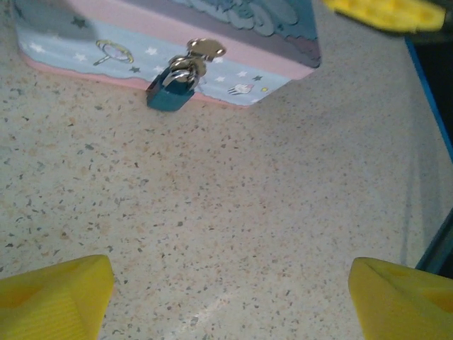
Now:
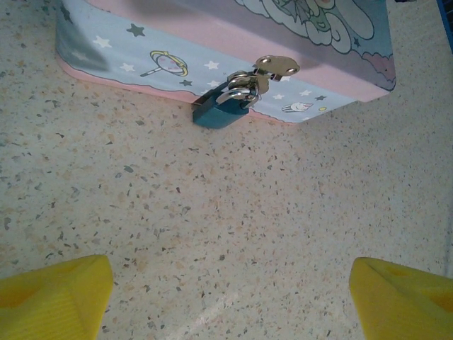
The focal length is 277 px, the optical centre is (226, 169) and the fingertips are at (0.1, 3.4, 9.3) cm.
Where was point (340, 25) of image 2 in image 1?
[263, 12]
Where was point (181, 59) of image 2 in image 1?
[124, 47]
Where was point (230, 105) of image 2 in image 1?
[176, 88]
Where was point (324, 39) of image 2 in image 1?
[246, 24]
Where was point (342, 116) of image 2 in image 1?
[294, 101]
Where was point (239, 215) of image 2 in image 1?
[195, 187]
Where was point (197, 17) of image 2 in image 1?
[126, 7]
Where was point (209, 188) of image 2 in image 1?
[165, 163]
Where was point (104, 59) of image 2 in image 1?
[58, 50]
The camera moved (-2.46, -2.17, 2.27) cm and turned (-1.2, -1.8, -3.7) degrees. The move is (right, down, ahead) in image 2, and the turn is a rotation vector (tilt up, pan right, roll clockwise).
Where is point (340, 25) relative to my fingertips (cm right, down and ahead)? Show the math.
Match in image 1: (263, 12)
Lens distortion: small
Corrected for the turn = (263, 12) rotated by (1.2, 1.8, 3.7) degrees = (283, 6)
Disparity in x = 283 - 340 = -57 px
Pixels from centre = 283 - 226 = 57 px
Depth = (focal length * move right - pixels from centre * move ahead) / disparity = (277 * (-2.46) - 57 * 2.27) / (-57) = (-681.42 - 129.39) / (-57) = -810.81 / (-57) = 14.2 cm
Right of the camera: about 6.0 cm
Down from the camera: about -7.5 cm
Offset = (right, down, depth) - fingertips = (6.0, -7.5, 14.2) - (0.1, 3.4, 9.3) = (5.9, -10.9, 4.9) cm
Between the fingers? no
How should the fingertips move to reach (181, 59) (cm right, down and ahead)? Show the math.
Match in image 1: (124, 47)
Lens distortion: small
Corrected for the turn = (124, 47) rotated by (1.2, 1.8, 3.7) degrees = (141, 35)
Disparity in x = 141 - 181 = -40 px
Pixels from centre = 141 - 226 = -85 px
Depth = (focal length * move right - pixels from centre * move ahead) / disparity = (277 * (-2.46) - (-85) * 2.27) / (-40) = (-681.42 - (-192.95)) / (-40) = -488.47 / (-40) = 12.2 cm
Right of the camera = (x - centre x) * depth / focal length = (181 - 226) * 12.2 / 277 = -2.0 cm
Down from the camera = (y - centre y) * depth / focal length = (59 - 169) * 12.2 / 277 = -4.8 cm
Offset = (right, down, depth) - fingertips = (-2.0, -4.8, 12.2) - (0.1, 3.4, 9.3) = (-2.1, -8.2, 2.9) cm
Between the fingers? no
